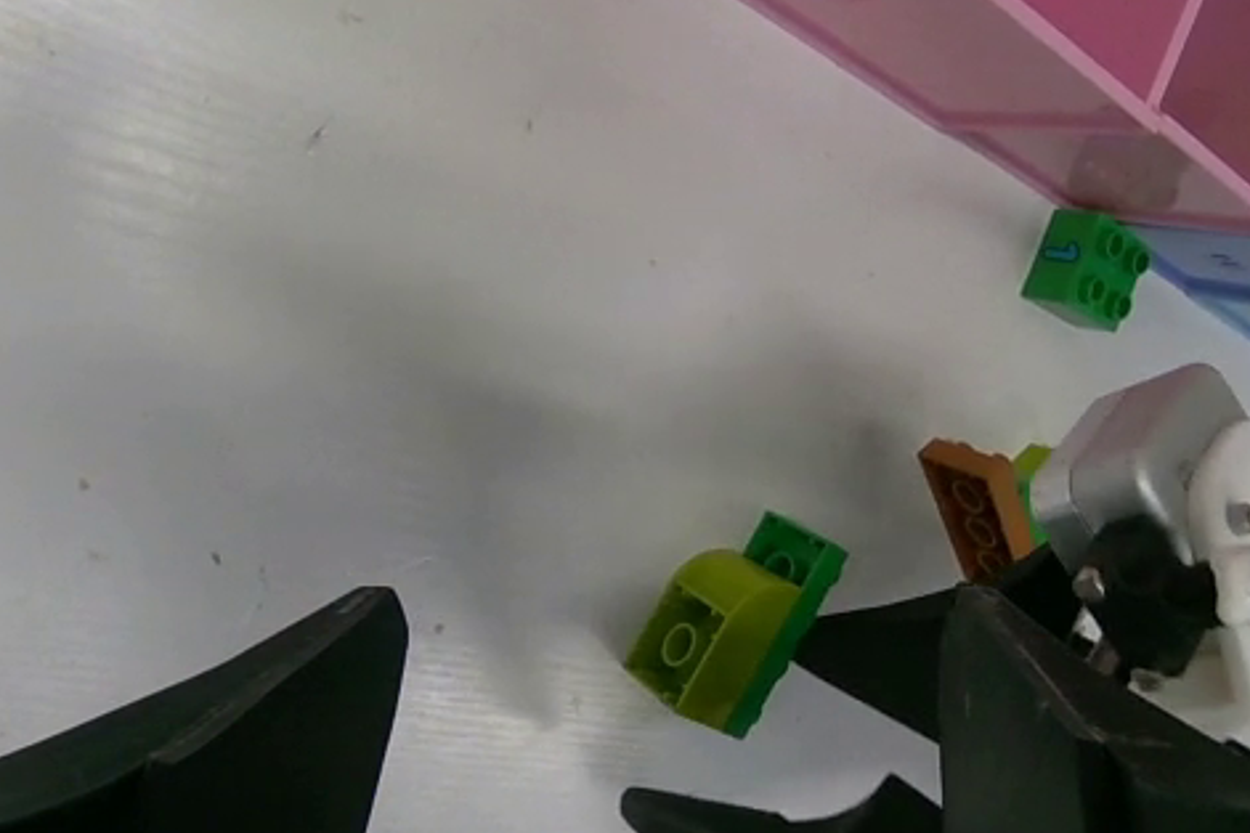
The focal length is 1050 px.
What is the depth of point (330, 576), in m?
0.258
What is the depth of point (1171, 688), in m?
0.177
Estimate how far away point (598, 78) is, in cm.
25.7
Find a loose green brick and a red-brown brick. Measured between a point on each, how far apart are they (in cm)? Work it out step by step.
Loose green brick: pixel (1089, 269), depth ≈ 34.2 cm
Red-brown brick: pixel (980, 505), depth ≈ 34.5 cm
Gap in the image plane ≈ 8.5 cm
Depth gap = 34.5 - 34.2 = 0.3 cm
Distance = sqrt(gap in the image plane^2 + depth gap^2) = sqrt(8.5^2 + 0.3^2) = 8.5 cm
